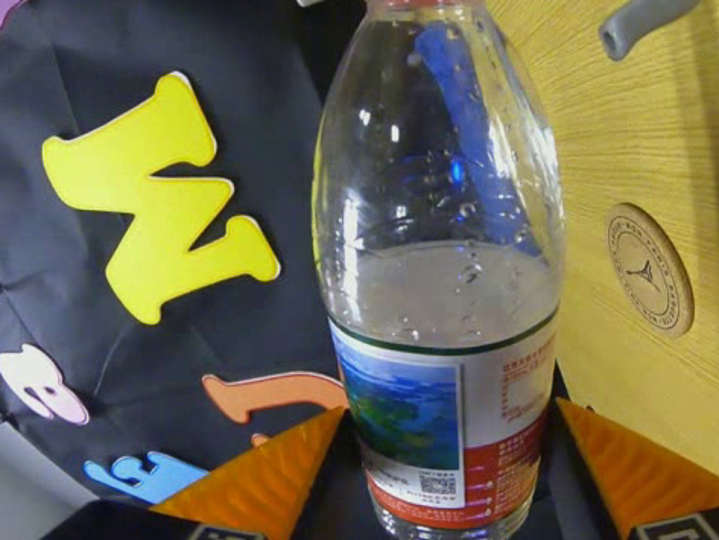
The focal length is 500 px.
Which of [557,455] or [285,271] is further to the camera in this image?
[285,271]

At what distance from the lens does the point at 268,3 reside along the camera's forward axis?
0.527m

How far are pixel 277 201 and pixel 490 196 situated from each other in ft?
1.821

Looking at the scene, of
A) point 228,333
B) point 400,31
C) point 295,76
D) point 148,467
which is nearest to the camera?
point 400,31

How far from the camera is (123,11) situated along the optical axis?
0.543 m

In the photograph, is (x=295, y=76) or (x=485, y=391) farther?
(x=295, y=76)

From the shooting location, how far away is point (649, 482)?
0.083 m

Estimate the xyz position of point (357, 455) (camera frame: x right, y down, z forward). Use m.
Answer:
(-0.003, 0.063, 0.136)

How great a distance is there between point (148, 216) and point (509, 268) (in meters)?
0.651

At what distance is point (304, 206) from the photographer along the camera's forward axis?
2.036 feet

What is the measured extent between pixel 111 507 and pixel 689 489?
119 mm

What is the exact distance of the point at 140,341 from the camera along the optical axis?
2.519ft

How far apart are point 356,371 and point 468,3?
95 mm

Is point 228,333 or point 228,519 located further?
point 228,333

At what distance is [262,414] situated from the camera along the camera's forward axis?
0.801m

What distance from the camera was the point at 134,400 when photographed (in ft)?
2.725

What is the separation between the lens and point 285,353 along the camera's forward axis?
2.412 feet

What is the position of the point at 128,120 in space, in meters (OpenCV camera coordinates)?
(-0.332, -0.217, 0.595)

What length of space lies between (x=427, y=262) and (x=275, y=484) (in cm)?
6.9

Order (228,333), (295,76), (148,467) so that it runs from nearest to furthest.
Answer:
(295,76)
(228,333)
(148,467)

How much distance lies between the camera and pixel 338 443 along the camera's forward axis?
0.423ft

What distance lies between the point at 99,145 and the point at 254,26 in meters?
0.293

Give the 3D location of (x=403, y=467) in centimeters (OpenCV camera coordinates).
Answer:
(0.9, 5.8, 11.6)
